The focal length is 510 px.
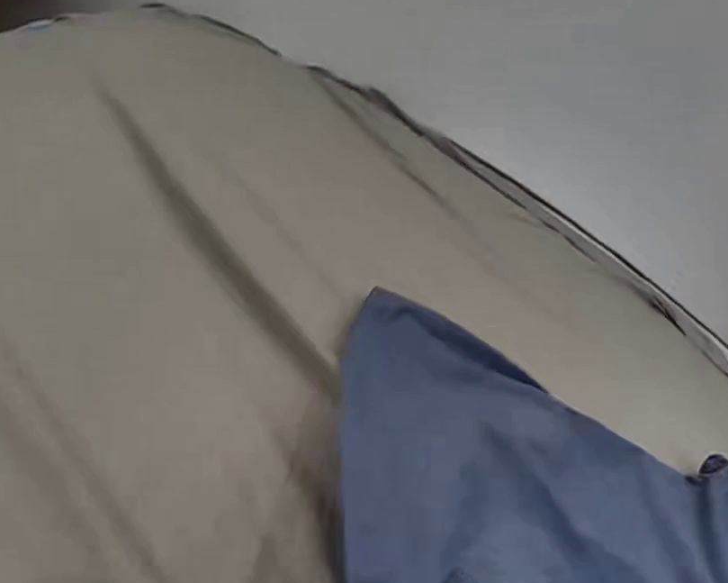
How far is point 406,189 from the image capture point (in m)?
0.795

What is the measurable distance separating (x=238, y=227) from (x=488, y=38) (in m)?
0.875

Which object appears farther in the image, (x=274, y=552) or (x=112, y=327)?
(x=112, y=327)

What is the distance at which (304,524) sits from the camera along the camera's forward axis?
0.896 feet

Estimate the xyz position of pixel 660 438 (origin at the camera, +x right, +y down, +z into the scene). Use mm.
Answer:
(384, 178, 566)

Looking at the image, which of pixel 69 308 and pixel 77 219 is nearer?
pixel 69 308

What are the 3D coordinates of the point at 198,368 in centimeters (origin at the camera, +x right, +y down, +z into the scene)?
(-11.2, 4.6, 33.7)

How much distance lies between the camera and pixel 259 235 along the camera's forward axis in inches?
19.72

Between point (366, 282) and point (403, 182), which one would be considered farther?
point (403, 182)

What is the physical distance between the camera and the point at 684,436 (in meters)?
0.610

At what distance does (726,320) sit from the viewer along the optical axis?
49.79 inches

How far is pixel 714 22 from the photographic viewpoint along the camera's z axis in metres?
0.932

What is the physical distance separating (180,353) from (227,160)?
1.072 feet

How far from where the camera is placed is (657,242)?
1221mm

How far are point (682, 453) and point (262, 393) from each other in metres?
0.559

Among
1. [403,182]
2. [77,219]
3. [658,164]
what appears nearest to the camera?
[77,219]

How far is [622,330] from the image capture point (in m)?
0.811

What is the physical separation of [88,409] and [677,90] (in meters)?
1.279

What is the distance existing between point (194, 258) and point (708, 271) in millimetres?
1333

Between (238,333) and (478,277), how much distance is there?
14.61 inches

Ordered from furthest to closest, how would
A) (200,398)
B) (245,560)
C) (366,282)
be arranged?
1. (366,282)
2. (200,398)
3. (245,560)

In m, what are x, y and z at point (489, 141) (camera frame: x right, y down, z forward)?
(0.280, -0.371, 1.204)

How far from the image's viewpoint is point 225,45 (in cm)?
104.2
